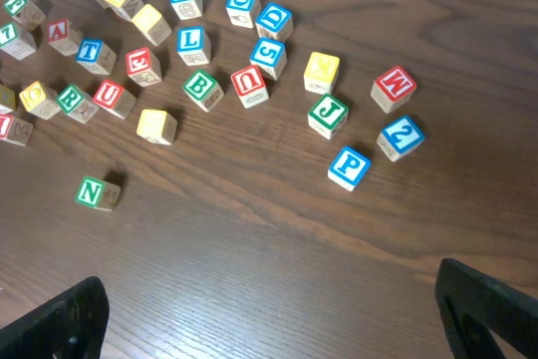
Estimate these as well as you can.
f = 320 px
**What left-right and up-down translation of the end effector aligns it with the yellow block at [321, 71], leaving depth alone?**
The offset is 60 millimeters to the right and 33 millimeters up.

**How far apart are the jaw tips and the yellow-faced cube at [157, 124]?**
It measures 297 millimeters.

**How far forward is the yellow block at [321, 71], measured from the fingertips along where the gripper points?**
278 millimeters or so.

